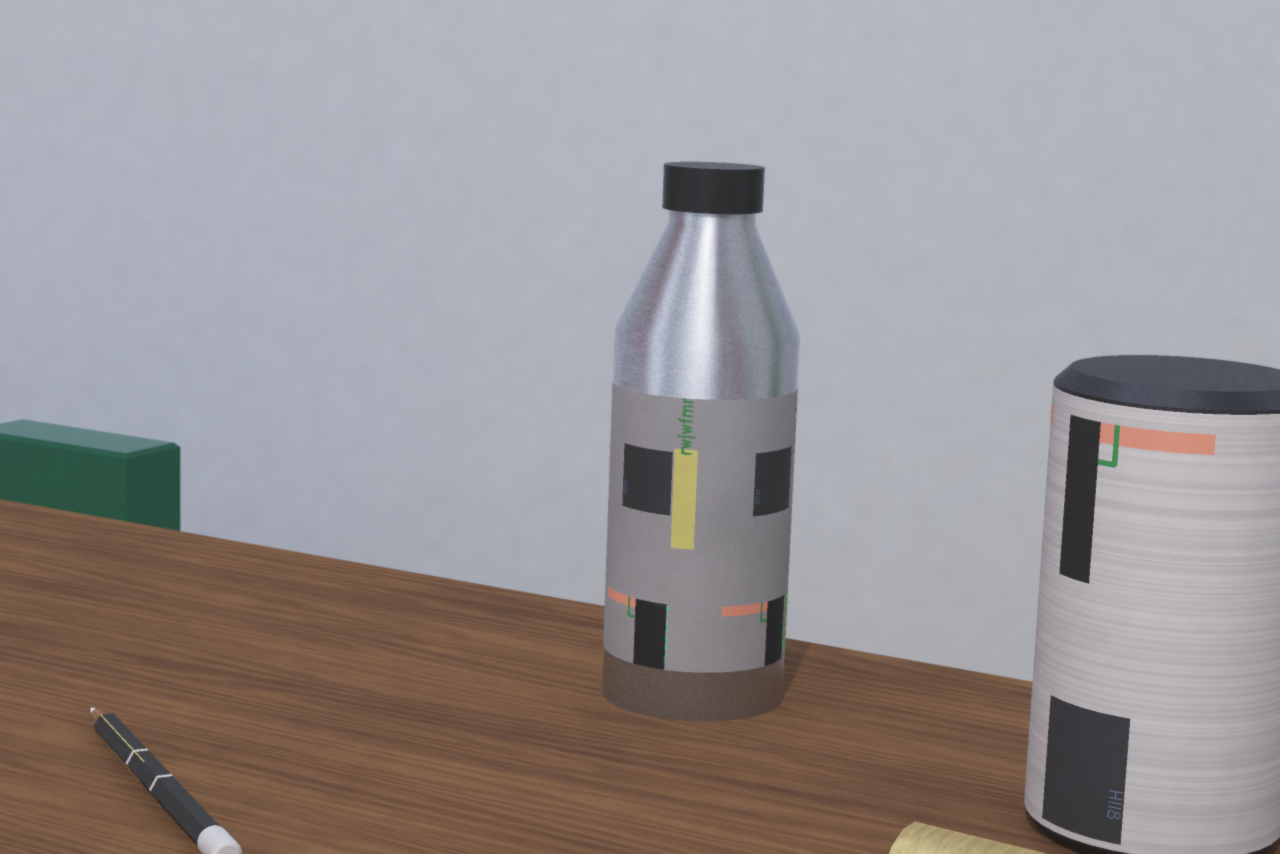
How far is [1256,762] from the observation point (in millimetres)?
582

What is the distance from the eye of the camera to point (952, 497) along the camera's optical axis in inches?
126.24

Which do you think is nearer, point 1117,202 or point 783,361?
point 783,361

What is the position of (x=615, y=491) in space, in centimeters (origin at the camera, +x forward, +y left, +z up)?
(69.8, 0.7, -1.9)

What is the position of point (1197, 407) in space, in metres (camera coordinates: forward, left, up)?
(0.561, -0.134, 0.005)

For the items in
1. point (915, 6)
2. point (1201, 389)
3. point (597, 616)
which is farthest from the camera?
point (915, 6)

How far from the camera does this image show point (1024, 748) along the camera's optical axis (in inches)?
26.74

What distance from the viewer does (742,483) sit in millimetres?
683

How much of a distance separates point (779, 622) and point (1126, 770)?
149 mm

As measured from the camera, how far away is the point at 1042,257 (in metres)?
3.141

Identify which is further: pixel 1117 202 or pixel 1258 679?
pixel 1117 202

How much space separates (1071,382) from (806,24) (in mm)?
2577

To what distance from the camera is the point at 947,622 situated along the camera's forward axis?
323.8 cm

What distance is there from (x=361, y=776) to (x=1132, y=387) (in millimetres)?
231

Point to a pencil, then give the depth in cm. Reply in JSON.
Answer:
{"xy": [163, 786], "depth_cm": 60.0}

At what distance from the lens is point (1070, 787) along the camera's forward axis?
590 mm

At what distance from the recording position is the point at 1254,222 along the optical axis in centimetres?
311.6

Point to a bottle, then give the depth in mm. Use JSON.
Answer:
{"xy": [701, 462], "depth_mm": 679}

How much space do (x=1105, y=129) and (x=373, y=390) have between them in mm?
1053
